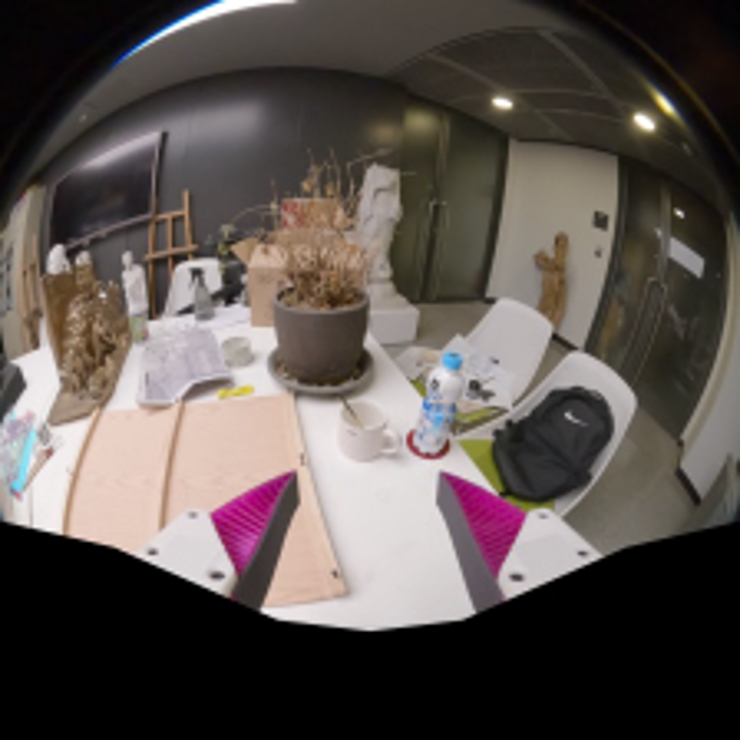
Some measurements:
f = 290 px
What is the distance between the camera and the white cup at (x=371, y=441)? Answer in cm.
48.6 cm

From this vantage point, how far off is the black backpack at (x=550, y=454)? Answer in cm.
77.5 cm

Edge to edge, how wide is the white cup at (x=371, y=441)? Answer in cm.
9.2 cm

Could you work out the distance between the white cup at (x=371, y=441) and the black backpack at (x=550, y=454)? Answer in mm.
664 mm

